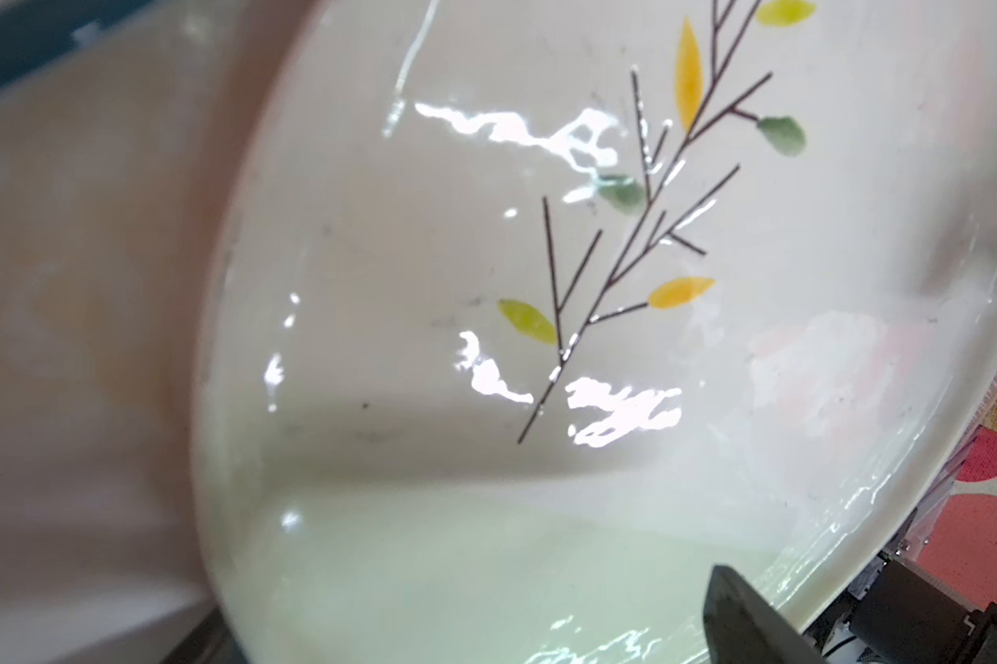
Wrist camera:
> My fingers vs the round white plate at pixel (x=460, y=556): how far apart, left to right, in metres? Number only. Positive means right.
-0.007
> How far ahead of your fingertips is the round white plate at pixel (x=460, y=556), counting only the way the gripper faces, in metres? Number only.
0.007
